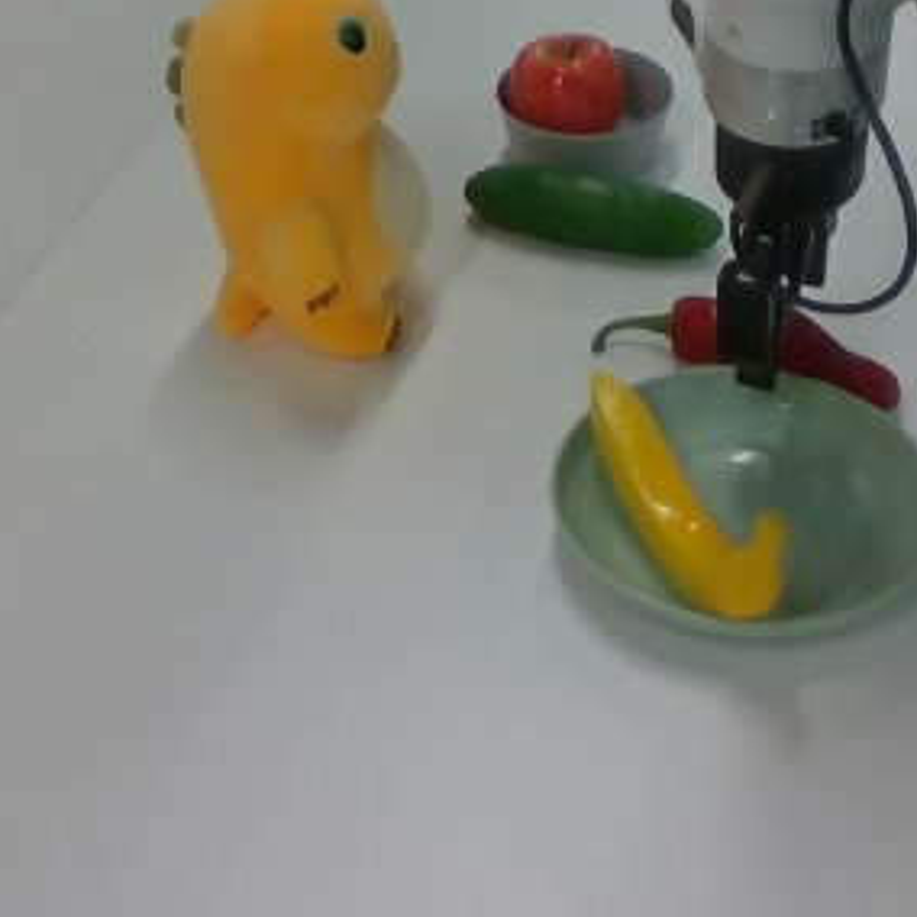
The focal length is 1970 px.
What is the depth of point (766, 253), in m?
0.994
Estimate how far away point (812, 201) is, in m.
0.974
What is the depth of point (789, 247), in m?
1.005
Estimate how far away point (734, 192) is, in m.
0.991
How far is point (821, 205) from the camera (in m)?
0.977
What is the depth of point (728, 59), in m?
0.926
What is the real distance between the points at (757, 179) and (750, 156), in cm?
1.4
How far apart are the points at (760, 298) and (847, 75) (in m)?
0.128
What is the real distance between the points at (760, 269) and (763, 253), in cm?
1.0
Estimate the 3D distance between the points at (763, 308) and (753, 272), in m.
0.019
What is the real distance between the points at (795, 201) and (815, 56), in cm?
9.7
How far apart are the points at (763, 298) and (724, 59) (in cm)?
12.8
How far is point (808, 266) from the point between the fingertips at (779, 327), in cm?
4.1
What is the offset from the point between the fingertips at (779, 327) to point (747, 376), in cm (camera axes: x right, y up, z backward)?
-2.5, -2.5, 3.8
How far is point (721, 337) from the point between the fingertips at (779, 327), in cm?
9.2
